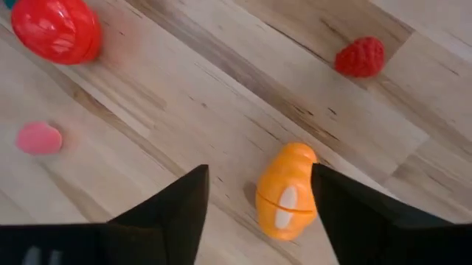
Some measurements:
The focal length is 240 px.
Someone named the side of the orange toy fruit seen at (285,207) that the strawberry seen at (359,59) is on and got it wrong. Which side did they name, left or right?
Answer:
Left.
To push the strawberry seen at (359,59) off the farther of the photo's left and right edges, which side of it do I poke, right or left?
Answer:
Right.
